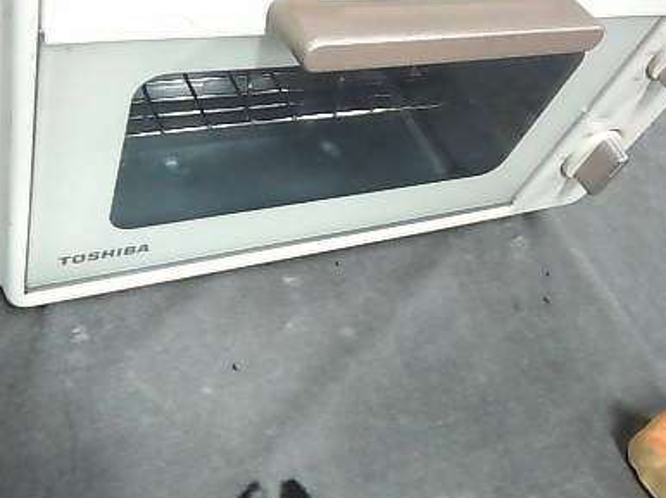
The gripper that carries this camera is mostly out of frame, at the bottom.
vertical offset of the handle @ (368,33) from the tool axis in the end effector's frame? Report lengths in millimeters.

Move the gripper 69 millimeters up.

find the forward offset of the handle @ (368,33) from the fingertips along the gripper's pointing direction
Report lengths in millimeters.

157 millimeters along the approach axis.

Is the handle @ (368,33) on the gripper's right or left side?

Right.

